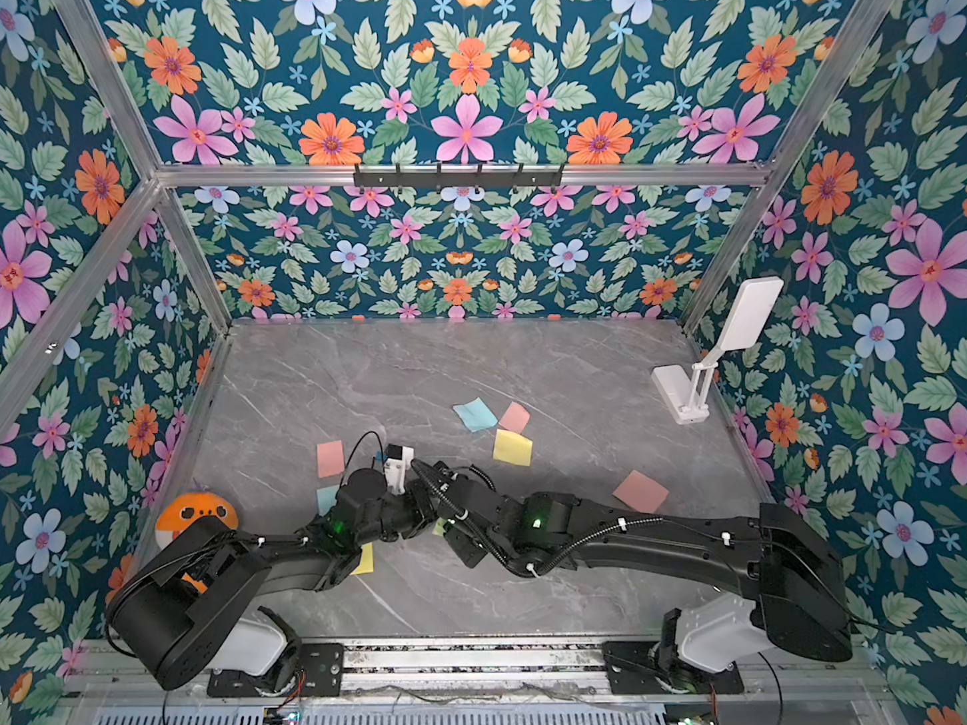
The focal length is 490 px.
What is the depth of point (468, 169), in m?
0.950
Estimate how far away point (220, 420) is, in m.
1.056
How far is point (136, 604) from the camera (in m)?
0.443
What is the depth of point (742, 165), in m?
0.946
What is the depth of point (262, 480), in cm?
95.9
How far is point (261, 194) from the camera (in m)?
0.993
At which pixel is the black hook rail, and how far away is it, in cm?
(399, 178), 93.6 cm
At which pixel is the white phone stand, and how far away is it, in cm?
(754, 298), 81.6 cm
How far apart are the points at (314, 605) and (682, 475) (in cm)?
73.3
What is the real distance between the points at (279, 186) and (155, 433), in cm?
56.1
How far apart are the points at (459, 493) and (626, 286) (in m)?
0.814
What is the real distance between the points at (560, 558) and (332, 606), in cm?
47.0
